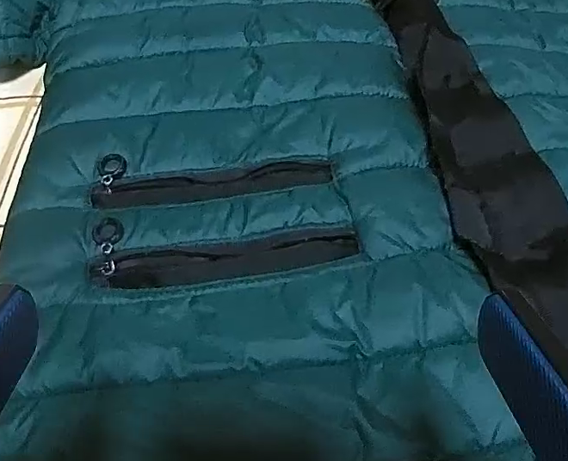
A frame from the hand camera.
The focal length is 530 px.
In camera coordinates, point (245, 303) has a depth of 201 mm.
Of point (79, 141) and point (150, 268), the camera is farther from point (79, 141).
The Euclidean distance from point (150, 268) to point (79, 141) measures 85 mm.
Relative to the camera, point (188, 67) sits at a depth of 280 mm.
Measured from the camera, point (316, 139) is 255 mm away.
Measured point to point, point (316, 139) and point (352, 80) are 48 mm apart.
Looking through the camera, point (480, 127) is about 264 mm away.
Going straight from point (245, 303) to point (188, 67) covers 146 mm.
